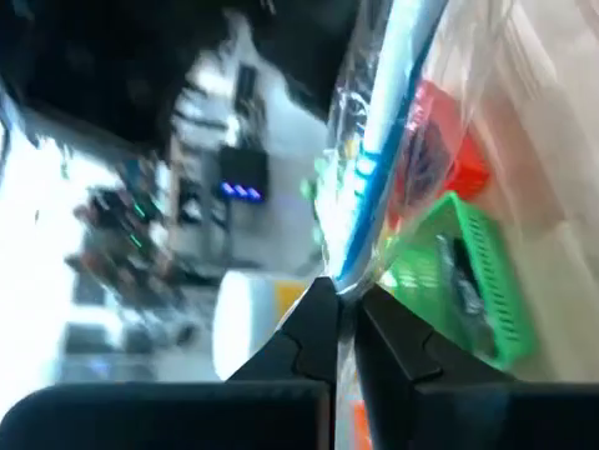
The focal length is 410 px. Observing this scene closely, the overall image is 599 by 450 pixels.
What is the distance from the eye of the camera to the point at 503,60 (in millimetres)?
396

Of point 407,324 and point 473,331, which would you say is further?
point 473,331

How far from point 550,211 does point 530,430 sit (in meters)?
0.35

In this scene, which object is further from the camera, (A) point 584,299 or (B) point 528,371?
(B) point 528,371

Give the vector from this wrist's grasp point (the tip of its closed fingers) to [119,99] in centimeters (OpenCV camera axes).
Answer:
(-7.4, -6.1, 2.7)

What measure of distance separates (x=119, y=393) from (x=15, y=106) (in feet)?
0.41

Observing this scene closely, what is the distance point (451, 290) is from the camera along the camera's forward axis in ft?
1.33

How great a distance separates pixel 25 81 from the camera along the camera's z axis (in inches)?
4.87

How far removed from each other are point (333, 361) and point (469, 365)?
0.82 inches

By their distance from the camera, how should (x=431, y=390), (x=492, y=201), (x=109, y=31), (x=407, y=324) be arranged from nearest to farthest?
(x=431, y=390) < (x=407, y=324) < (x=109, y=31) < (x=492, y=201)

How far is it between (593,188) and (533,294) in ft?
0.33

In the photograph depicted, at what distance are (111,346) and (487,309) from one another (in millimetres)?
2353

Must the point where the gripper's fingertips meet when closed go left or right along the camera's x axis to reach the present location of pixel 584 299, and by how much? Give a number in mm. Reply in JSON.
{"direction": "right", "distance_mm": 203}

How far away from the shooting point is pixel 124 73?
0.14m

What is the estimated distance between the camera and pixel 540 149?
346mm

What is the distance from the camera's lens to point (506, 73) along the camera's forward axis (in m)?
0.39

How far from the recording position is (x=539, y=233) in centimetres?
33.8

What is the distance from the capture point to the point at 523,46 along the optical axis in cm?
37.5

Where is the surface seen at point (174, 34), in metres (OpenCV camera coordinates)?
(-0.042, -0.064, 0.137)

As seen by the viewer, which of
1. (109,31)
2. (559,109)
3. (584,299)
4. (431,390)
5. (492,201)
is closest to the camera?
(431,390)

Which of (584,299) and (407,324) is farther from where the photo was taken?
(584,299)

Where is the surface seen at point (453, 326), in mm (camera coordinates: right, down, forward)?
(151, 100, 388)

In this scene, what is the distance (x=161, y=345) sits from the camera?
234.5cm

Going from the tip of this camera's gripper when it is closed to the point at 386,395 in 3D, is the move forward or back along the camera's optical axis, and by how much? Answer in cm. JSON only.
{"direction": "back", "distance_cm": 3.3}

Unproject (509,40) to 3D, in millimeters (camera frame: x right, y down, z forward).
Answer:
(210, -184, 392)

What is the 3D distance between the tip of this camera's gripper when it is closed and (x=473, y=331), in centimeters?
30.7
